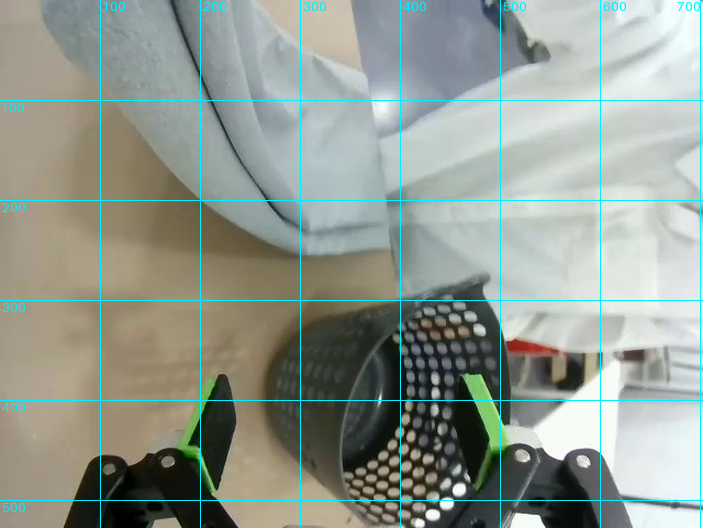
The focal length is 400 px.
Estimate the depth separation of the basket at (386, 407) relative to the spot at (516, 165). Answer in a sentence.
It's 3.1 inches deeper.
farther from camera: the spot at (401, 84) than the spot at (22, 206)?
yes
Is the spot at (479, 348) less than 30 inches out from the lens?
yes
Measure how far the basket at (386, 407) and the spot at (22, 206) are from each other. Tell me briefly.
Estimated: 20.7 inches.
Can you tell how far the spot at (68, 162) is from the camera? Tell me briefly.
Approximately 13.2 inches.
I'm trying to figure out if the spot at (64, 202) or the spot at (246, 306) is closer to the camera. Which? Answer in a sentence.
I'd say the spot at (64, 202).
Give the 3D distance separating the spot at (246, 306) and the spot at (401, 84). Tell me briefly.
About 72.6 inches.
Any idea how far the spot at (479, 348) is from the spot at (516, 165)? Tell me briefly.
Looks like 9.3 inches.
